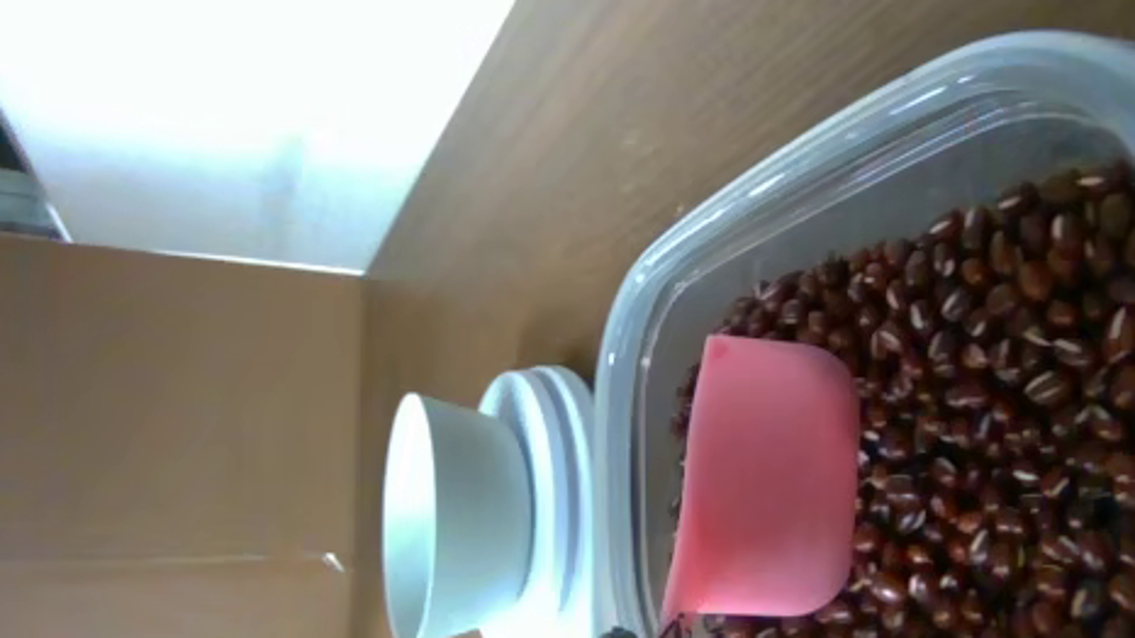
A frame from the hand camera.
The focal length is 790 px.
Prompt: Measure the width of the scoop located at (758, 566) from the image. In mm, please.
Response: I'd put it at 24 mm.

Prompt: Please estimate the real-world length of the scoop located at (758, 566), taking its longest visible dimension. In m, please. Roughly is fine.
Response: close to 0.04 m

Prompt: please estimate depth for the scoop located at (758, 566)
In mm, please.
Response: Its depth is about 104 mm.

